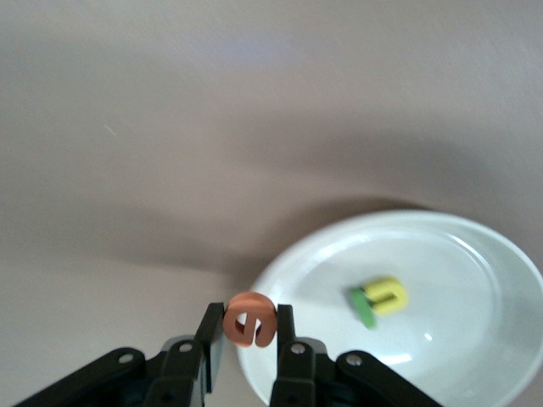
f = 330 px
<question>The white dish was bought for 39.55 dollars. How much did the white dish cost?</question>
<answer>The white dish cost 39.55 dollars.</answer>
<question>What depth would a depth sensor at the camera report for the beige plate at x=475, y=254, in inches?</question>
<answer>7.9</answer>
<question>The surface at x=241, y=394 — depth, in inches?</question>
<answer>10.7</answer>
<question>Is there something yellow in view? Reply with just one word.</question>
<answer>Yes</answer>
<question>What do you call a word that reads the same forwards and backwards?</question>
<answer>A word that reads the same in both directions is called a palindrome.</answer>
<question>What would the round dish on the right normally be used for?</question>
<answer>Serving or holding food</answer>
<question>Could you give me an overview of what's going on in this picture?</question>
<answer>A black gripper is holding a small orange-brown piece with a slot in it above a pale, plain surface. To the right is a shallow white dish with a yellow piece and a green piece inside. Soft shadows fall across the surface behind them.</answer>
